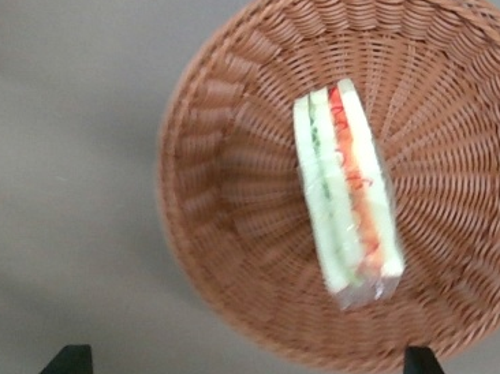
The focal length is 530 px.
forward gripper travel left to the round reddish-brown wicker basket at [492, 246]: 24.2 centimeters
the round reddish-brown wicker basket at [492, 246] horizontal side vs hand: right
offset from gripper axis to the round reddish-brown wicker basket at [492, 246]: right 16.8 centimeters / down 3.6 centimeters
